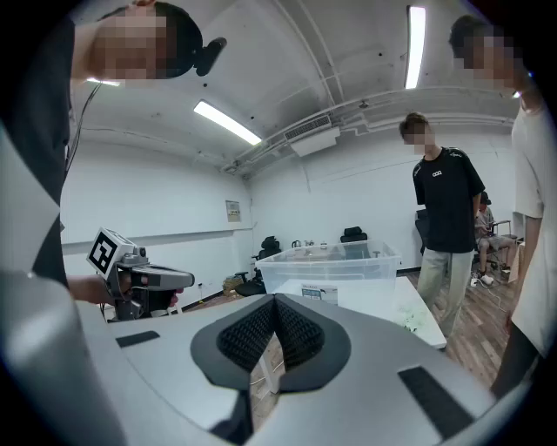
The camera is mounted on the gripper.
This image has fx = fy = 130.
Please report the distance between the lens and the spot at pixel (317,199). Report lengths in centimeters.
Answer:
It's about 286.8 cm away.
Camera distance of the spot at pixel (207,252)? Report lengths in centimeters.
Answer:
Its depth is about 251.4 cm.
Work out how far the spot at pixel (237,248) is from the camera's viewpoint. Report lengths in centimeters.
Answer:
Roughly 320.1 cm from the viewpoint.
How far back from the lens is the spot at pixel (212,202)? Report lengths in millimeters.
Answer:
That's 2715 mm.
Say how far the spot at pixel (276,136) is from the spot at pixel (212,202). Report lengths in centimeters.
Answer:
~203.5 cm
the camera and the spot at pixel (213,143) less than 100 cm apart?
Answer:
no
